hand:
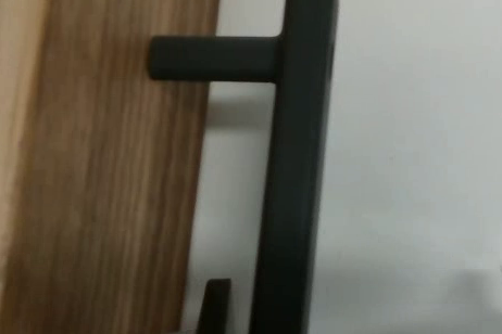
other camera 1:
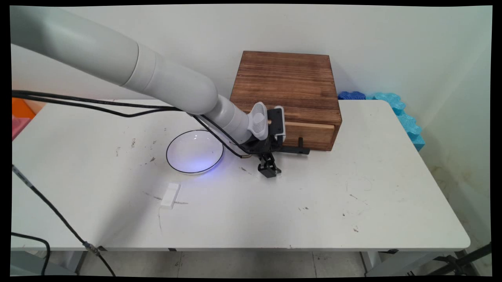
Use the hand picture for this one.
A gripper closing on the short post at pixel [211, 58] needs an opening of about 12 mm.
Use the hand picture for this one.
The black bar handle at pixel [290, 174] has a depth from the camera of 173 mm.
